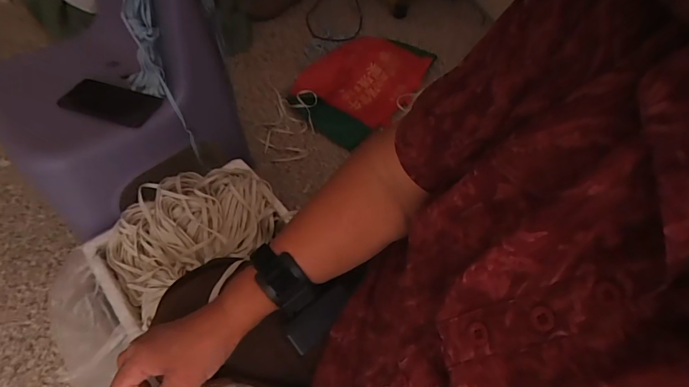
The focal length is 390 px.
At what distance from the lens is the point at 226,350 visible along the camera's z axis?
12.95 inches

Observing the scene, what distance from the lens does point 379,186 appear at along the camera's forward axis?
341 mm

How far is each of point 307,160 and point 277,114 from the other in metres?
0.187

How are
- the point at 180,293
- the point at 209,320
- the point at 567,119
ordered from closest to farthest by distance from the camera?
the point at 567,119 → the point at 209,320 → the point at 180,293

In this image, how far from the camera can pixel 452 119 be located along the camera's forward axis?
270 mm

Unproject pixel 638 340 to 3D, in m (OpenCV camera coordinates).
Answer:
(0.126, 0.063, 0.168)

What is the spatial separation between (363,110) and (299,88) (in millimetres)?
197

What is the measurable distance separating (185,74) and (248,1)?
595 mm

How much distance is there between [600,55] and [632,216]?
0.251ft

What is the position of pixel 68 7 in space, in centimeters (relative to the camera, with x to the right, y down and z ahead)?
(-99.5, -67.2, 140.9)

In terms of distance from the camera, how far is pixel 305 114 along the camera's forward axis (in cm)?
108.4

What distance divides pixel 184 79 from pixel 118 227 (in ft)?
1.045

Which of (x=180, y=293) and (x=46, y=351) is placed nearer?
(x=180, y=293)

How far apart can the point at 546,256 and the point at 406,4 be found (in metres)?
1.252

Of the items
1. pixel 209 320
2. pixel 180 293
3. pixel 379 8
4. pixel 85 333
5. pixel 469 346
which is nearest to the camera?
pixel 469 346

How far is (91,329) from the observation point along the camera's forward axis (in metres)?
0.659

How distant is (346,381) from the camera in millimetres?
363

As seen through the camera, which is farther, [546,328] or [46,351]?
[46,351]

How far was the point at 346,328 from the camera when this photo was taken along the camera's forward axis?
0.383 metres

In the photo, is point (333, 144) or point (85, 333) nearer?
point (85, 333)

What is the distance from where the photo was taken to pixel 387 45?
3.890 feet

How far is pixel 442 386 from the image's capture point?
0.263 metres

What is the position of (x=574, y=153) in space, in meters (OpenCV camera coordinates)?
(0.111, -0.019, 0.189)
